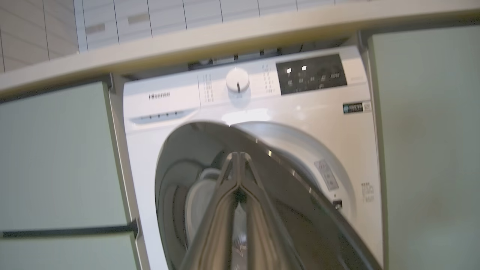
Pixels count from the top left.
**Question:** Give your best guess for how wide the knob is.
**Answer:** 5.2 cm, roughly.

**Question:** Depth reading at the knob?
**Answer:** 40.7 cm.

